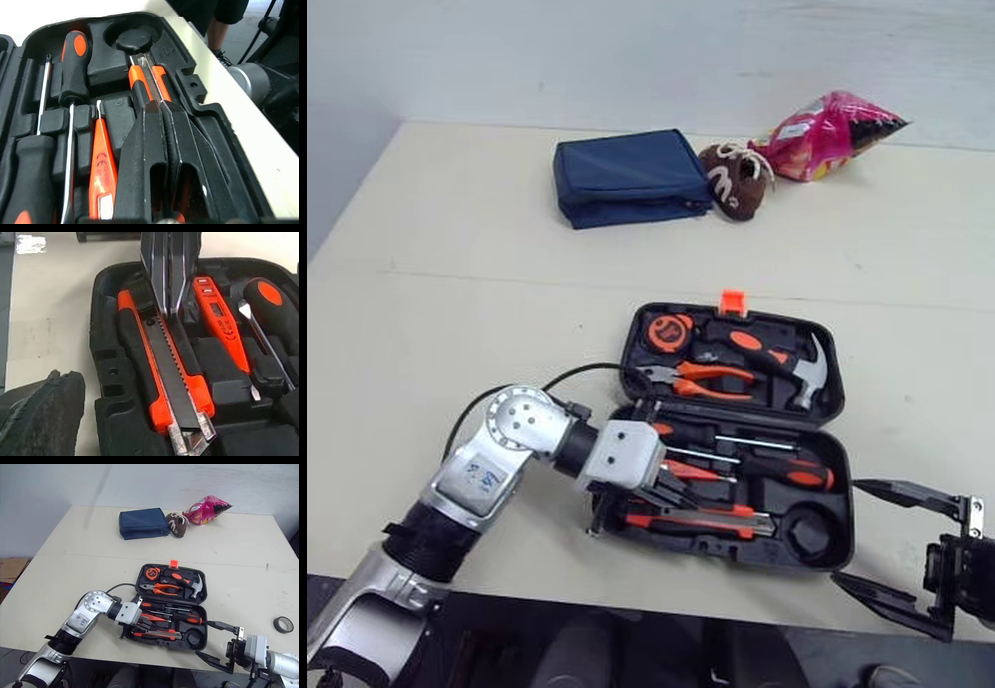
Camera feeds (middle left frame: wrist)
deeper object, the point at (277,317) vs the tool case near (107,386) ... The point at (277,317)
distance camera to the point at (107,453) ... 17.0 cm
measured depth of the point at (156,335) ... 22.8 cm
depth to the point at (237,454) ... 17.0 cm
